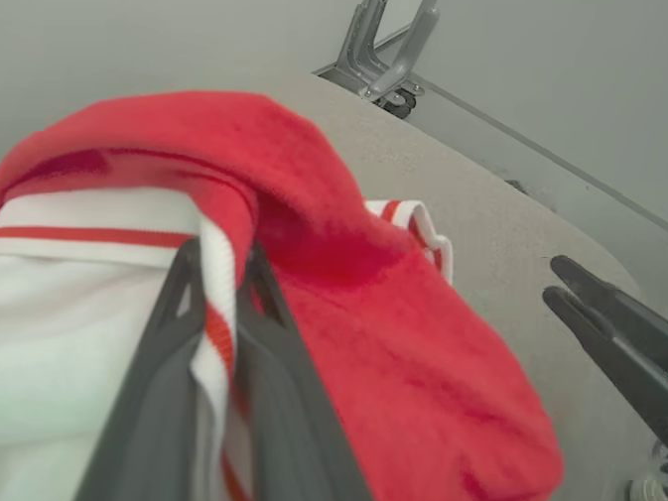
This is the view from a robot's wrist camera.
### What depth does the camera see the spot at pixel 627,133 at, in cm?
85.2 centimeters

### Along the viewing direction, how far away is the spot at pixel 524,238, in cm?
50.9 centimeters

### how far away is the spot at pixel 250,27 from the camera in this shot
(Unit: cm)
86.2 centimeters

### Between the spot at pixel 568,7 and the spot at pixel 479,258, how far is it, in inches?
21.7 inches

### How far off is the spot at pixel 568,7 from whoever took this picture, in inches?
31.5 inches

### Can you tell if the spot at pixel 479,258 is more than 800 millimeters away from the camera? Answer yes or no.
no

